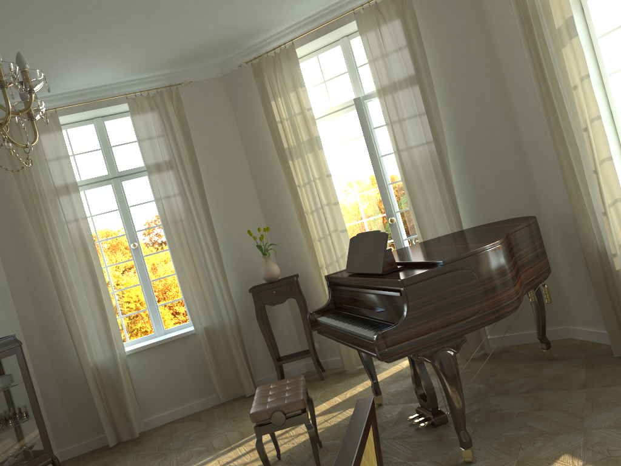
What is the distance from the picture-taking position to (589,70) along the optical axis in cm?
409

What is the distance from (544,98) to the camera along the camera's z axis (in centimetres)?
402

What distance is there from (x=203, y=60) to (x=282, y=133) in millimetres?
1170

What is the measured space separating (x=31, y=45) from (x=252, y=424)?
3712 mm

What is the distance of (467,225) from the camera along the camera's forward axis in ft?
16.6

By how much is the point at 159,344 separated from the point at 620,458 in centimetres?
433

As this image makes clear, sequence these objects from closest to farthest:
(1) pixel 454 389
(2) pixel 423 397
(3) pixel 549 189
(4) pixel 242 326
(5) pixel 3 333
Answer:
1. (1) pixel 454 389
2. (2) pixel 423 397
3. (3) pixel 549 189
4. (5) pixel 3 333
5. (4) pixel 242 326

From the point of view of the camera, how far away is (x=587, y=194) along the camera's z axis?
397cm

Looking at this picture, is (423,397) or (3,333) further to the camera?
(3,333)

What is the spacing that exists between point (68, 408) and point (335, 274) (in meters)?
3.21

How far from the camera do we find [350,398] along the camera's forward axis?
4.83 meters

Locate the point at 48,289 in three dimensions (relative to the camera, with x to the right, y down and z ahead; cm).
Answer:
(-267, 58, 548)

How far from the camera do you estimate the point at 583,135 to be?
3768mm

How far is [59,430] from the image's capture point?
214 inches

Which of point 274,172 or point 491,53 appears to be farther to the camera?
point 274,172

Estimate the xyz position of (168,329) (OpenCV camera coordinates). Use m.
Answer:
(-1.60, 1.09, 6.05)

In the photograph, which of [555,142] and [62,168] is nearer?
[555,142]

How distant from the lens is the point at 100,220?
5954mm

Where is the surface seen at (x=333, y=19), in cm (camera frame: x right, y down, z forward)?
(22, -206, 518)

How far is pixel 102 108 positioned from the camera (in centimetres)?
575

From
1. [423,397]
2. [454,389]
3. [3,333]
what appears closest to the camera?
[454,389]

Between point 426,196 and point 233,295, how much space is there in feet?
7.89

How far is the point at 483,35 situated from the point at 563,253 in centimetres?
203
